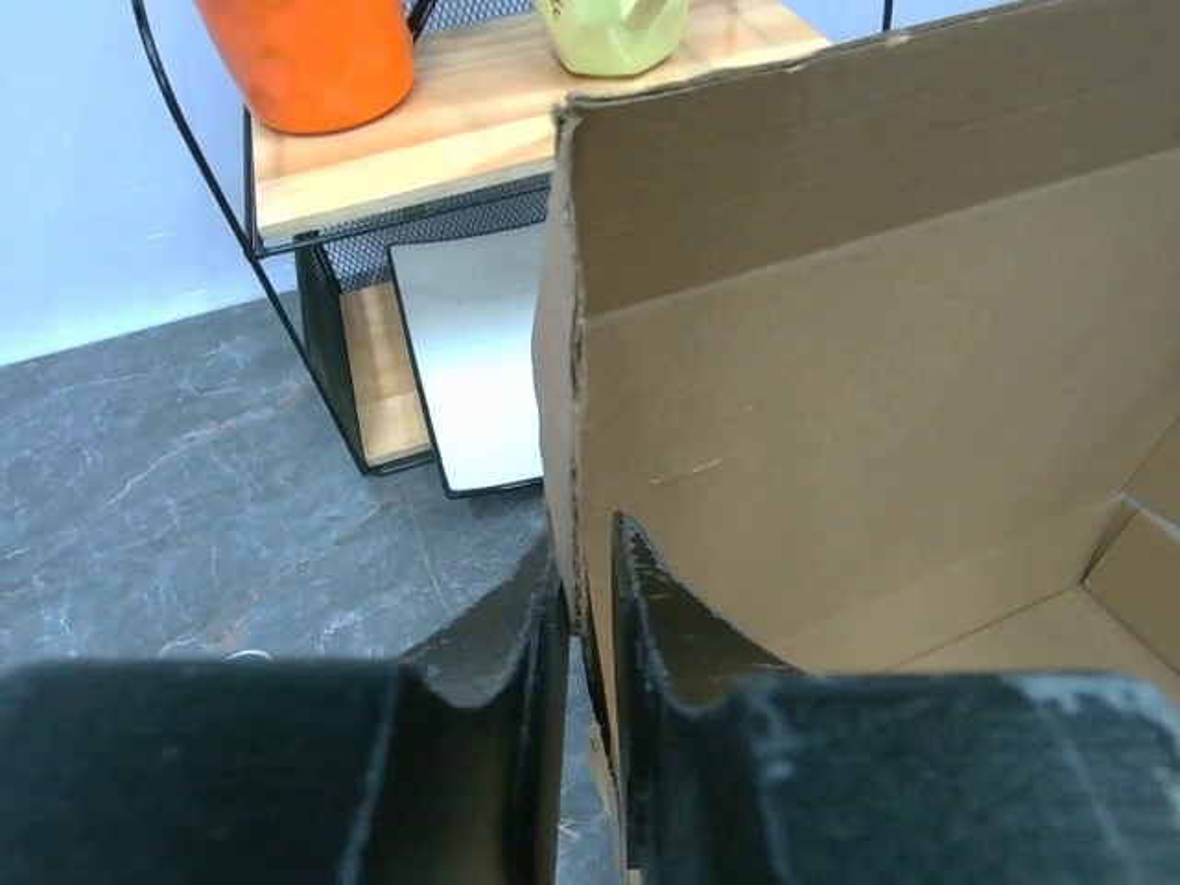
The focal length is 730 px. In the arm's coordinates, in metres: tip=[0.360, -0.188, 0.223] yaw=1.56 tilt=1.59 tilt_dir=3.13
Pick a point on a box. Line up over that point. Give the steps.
Box: pixel (858, 342)
Spot straight below the gripper: (631, 804)
Offset right in the image ≈ 0.064 m
Offset up in the image ≈ 0.050 m
Image right, in the arm's axes = (cos(yaw), sin(yaw)) = (cos(1.56), sin(1.56)) = (0.011, 1.000)
Image up, in the arm's axes = (-sin(yaw), cos(yaw)) = (-1.000, 0.011)
Move = offset right × image right + offset up × image up = 0.064 × (0.011, 1.000) + 0.050 × (-1.000, 0.011) = (-0.049, 0.065) m
Target = tip + move = (0.360, -0.188) + (-0.049, 0.065) = (0.311, -0.123) m
Distance to move = √((-0.049)² + 0.065²) = 0.081 m
Lined up before the move (within 0.02 m)? 0.081 ≥ 0.02, so no
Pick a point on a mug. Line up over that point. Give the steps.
Mug: pixel (603, 37)
Spot straight below the gripper: (631, 804)
Offset right in the image ≈ 0.003 m
Offset up in the image ≈ 0.274 m
Image right, in the arm's axes = (cos(yaw), sin(yaw)) = (cos(1.56), sin(1.56)) = (0.011, 1.000)
Image up, in the arm's axes = (-sin(yaw), cos(yaw)) = (-1.000, 0.011)
Move = offset right × image right + offset up × image up = 0.003 × (0.011, 1.000) + 0.274 × (-1.000, 0.011) = (-0.274, 0.006) m
Target = tip + move = (0.360, -0.188) + (-0.274, 0.006) = (0.086, -0.182) m
Distance to move = √((-0.274)² + 0.006²) = 0.274 m
Lined up before the move (within 0.02 m)? 0.274 ≥ 0.02, so no
